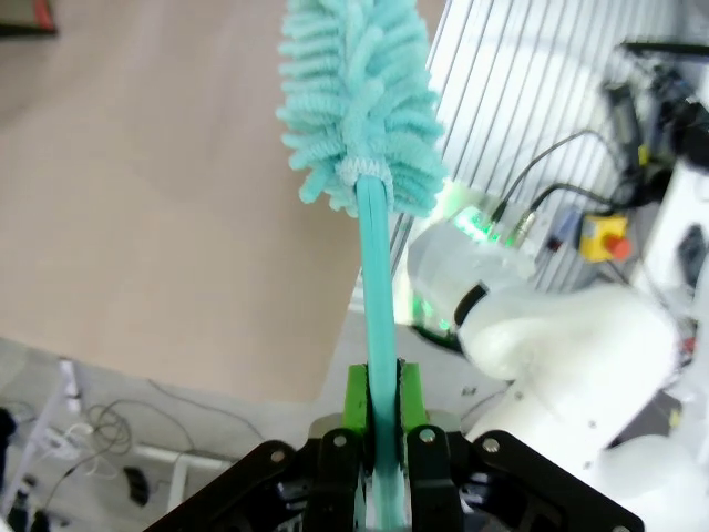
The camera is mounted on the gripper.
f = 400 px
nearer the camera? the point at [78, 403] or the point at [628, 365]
The point at [628, 365]
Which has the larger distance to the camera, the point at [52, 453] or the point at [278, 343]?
The point at [52, 453]
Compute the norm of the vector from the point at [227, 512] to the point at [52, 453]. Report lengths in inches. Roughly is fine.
Approx. 98in
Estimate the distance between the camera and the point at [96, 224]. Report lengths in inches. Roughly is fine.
Approx. 15in
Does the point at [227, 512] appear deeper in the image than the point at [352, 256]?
No
